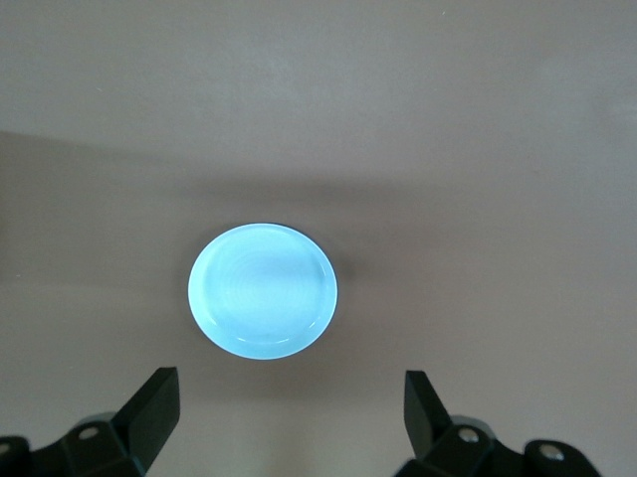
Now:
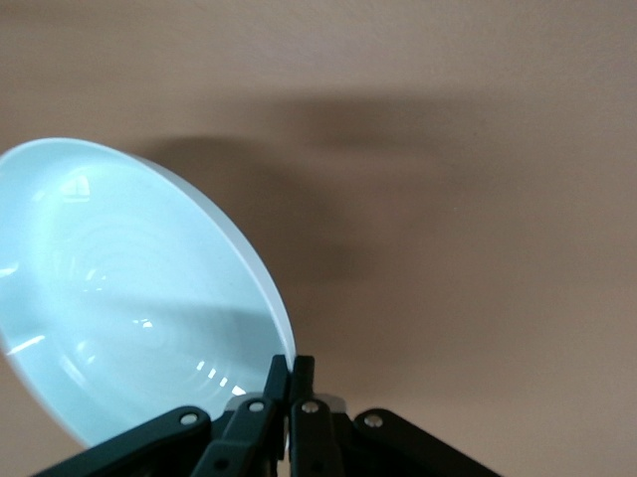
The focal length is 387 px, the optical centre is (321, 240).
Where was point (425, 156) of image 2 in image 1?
[362, 236]
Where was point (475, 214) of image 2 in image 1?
[388, 266]
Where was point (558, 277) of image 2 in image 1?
[435, 302]
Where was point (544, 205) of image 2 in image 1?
[423, 262]
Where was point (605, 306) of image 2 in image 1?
[463, 319]
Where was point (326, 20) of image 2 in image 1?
[314, 172]
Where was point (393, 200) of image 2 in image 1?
[346, 258]
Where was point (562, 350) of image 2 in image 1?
[444, 347]
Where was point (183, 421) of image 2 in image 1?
on the gripper
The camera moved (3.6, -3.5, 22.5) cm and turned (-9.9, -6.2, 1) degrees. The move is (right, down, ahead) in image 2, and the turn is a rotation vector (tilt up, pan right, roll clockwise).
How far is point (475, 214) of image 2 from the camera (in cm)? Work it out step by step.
Same point in image 1: (388, 266)
Lens distortion: small
Corrected for the turn = (388, 266) rotated by (9.9, 6.2, -1) degrees = (432, 197)
Parallax in x = 432 − 475 = -43 px
Pixels from centre = 432 − 321 = 111 px
Depth = (focal length × move right − pixels from centre × move ahead) / parallax = (387 × 3.6 − 111 × 22.5) / (-43) = (1393.2 − 2497.5) / (-43) = -1104.3 / (-43) = 25.7 cm
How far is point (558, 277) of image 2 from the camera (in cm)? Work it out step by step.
Same point in image 1: (435, 302)
Lens distortion: small
Corrected for the turn = (435, 302) rotated by (9.9, 6.2, -1) degrees = (481, 233)
Parallax in x = 481 − 558 = -77 px
Pixels from centre = 481 − 321 = 160 px
Depth = (focal length × move right − pixels from centre × move ahead) / parallax = (387 × 3.6 − 160 × 22.5) / (-77) = (1393.2 − 3600) / (-77) = -2206.8 / (-77) = 28.7 cm
